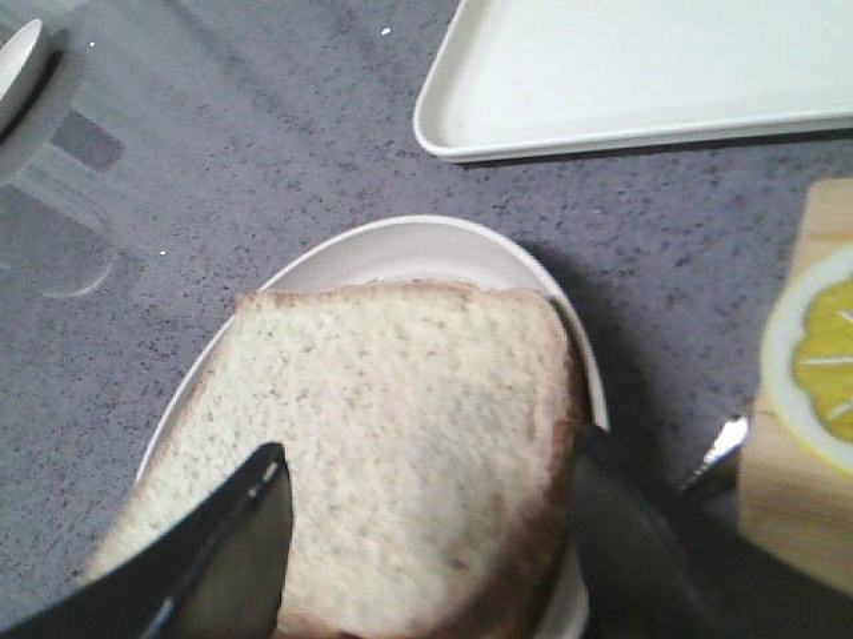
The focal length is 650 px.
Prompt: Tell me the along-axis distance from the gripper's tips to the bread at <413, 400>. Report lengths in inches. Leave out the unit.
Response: 2.3

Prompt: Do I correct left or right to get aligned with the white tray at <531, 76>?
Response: right

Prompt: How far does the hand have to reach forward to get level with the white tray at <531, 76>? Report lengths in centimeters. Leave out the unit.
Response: 19.2

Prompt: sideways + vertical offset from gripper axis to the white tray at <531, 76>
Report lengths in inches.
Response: right by 1.6 and up by 2.5

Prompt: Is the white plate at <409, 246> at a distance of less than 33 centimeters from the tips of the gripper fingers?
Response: yes

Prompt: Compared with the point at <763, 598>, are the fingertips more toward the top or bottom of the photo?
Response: top

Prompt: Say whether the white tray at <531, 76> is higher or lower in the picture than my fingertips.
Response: higher

